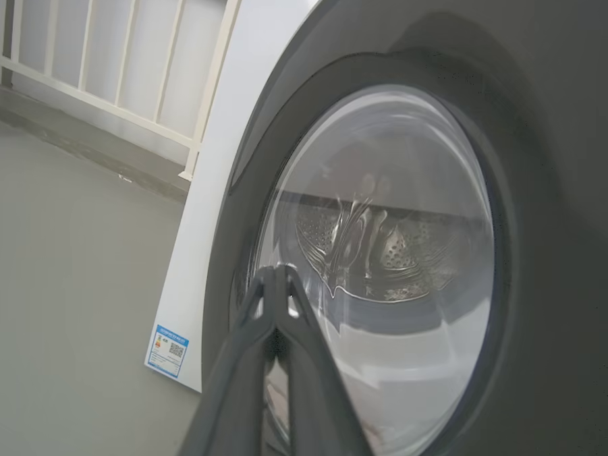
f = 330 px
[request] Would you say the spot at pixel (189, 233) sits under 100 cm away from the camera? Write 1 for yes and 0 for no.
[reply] 1
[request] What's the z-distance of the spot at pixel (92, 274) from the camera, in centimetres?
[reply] 69.2 cm.
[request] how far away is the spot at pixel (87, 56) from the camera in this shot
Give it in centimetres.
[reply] 116.6 cm.
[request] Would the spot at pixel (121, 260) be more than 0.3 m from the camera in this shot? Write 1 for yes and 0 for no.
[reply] 1
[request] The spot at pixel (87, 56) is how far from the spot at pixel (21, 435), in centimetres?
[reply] 127.8 cm.
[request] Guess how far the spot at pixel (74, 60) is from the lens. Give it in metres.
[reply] 1.180 m.
